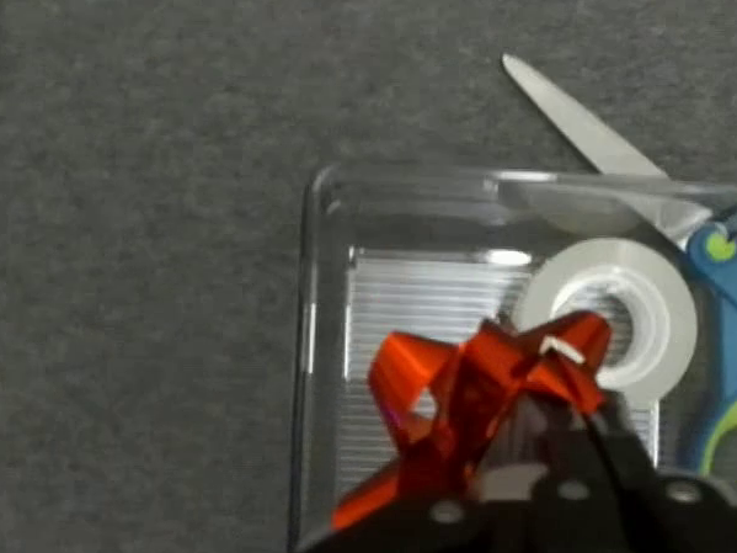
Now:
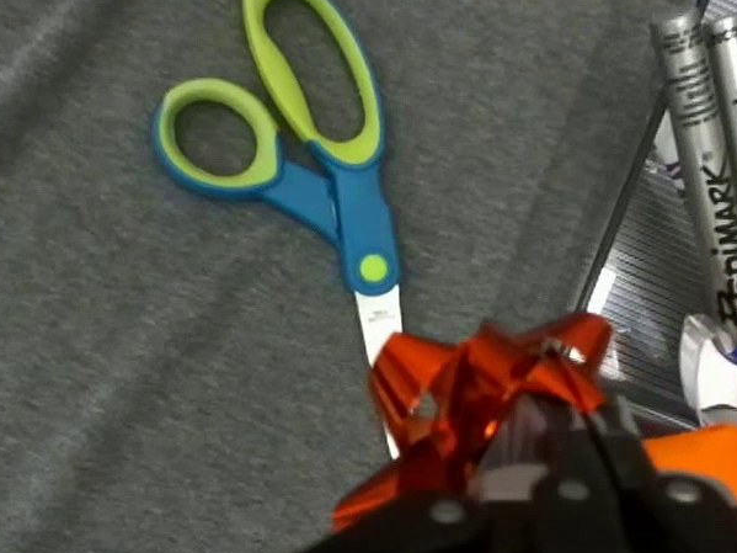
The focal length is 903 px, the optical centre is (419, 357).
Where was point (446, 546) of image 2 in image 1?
on the gripper
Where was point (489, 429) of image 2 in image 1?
moved
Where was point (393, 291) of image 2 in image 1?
out of view
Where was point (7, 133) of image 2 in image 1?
out of view
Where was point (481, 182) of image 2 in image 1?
out of view
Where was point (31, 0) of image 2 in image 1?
out of view
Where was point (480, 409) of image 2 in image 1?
moved
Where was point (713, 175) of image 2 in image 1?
out of view
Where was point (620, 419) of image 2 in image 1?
on the gripper
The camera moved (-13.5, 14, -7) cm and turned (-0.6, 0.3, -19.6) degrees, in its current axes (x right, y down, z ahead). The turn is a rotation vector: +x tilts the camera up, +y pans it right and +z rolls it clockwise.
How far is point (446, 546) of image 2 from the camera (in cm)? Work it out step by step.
Match in image 1: it moves with the camera, so can't triangulate
Depth: about 11.2 cm
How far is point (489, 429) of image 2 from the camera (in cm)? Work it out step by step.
Match in image 1: it moved, so can't triangulate
Depth: about 16.6 cm
